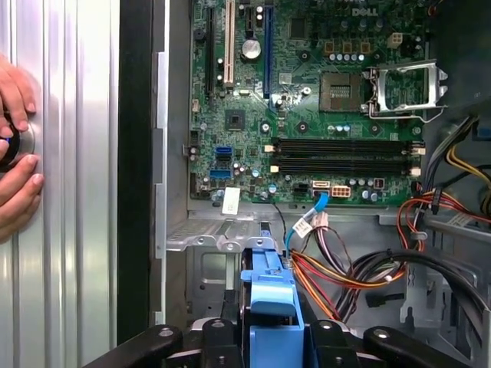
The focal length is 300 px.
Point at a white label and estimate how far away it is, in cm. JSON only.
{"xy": [232, 193], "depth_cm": 27.1}
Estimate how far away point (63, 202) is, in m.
0.356
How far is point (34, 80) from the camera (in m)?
0.351
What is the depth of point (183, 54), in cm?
29.5
